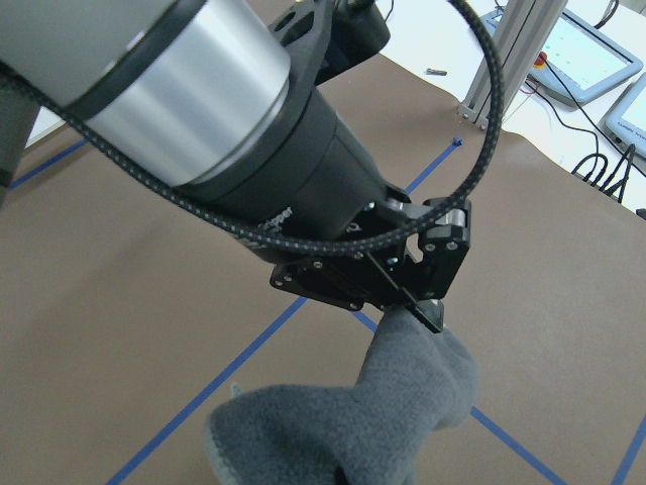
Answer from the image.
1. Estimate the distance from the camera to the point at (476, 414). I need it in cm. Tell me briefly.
About 53 centimetres from the camera.
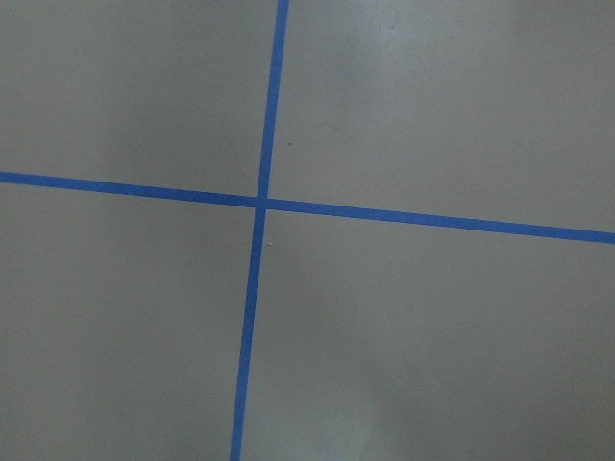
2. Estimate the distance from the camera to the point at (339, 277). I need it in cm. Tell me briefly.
About 42 centimetres from the camera.
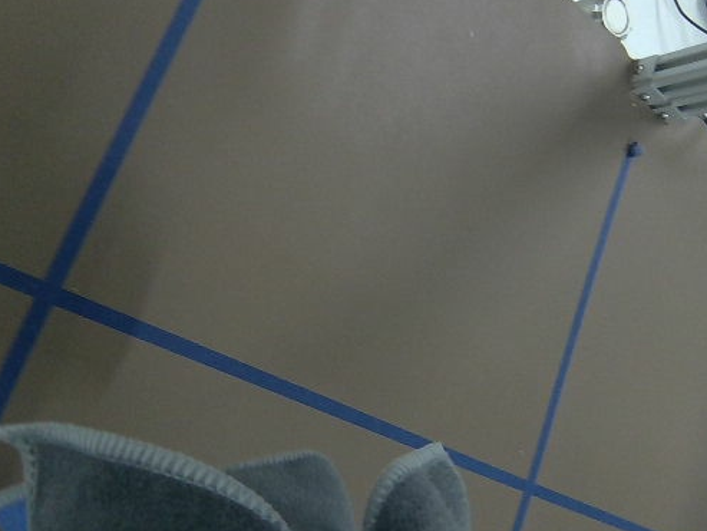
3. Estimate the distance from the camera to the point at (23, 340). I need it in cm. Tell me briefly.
About 36 centimetres from the camera.
